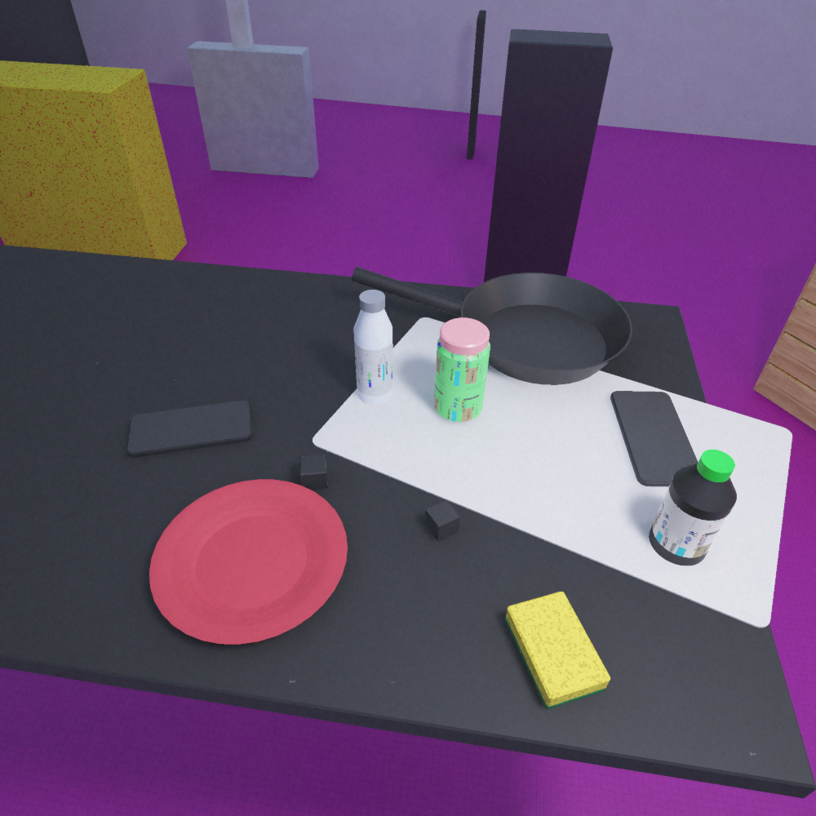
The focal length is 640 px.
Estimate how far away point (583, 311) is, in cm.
98.3
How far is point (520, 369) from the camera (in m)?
0.844
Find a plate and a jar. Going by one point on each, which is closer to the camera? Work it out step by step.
Plate: pixel (248, 561), depth ≈ 65.9 cm
Jar: pixel (461, 369), depth ≈ 75.2 cm
Compare the depths: 65.9 < 75.2
Answer: plate
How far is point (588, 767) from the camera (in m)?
1.258
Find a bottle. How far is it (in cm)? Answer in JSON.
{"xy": [694, 509], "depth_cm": 60.9}
